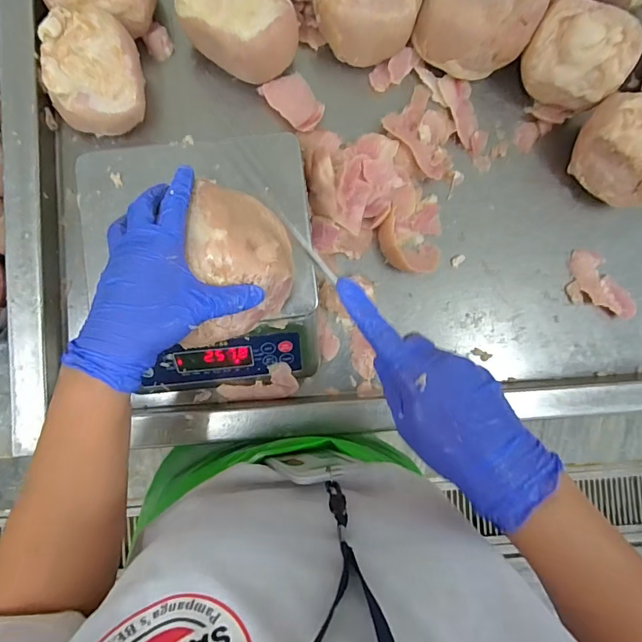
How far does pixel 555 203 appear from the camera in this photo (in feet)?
1.972

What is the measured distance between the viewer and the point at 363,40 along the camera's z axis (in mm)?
516

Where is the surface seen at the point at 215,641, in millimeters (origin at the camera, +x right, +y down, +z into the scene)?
(-50, 151, 209)

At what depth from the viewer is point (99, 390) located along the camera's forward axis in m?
0.282

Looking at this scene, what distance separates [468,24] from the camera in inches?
19.26

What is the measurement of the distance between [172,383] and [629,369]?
57.6 centimetres

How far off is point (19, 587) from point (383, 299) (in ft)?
1.432

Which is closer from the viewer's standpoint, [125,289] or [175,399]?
[125,289]

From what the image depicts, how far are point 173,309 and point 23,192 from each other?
31.0 centimetres

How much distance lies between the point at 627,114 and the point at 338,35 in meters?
0.352

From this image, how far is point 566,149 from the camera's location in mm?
597

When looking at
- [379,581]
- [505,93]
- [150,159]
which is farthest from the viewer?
[505,93]

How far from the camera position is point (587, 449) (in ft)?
4.819

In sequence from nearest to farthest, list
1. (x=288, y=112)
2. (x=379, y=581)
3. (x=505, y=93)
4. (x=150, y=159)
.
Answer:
(x=379, y=581) → (x=150, y=159) → (x=288, y=112) → (x=505, y=93)

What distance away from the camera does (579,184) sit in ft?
1.919

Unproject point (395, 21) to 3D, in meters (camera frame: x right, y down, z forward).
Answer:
(0.085, -0.349, 0.498)

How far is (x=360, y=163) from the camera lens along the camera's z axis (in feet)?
1.667

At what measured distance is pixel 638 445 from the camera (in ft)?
4.892

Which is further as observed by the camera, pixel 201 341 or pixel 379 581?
pixel 201 341

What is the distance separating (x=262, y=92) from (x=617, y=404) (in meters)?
0.578

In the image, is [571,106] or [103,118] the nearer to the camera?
[103,118]

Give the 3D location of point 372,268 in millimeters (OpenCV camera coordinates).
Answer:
(63, -68, 558)

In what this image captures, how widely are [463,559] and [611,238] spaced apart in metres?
0.526
